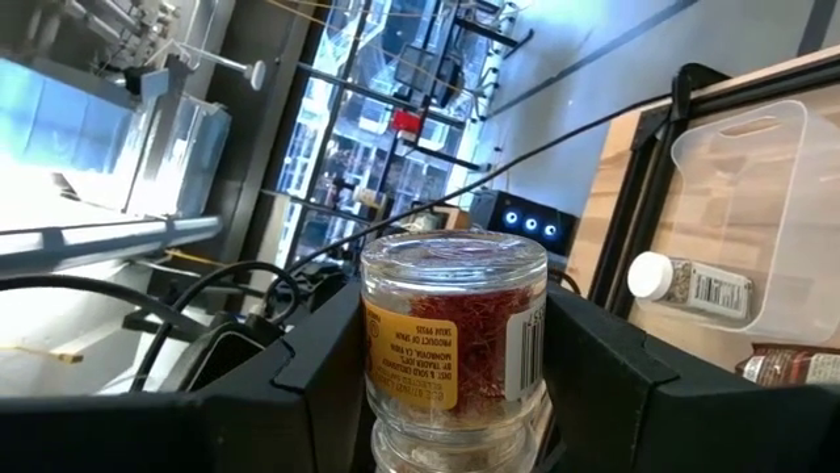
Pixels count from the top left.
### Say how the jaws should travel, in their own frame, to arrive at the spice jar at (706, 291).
10.3 inches to the right; 5.3 inches down; 10.2 inches forward

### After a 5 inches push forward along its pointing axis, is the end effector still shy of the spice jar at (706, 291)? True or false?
true

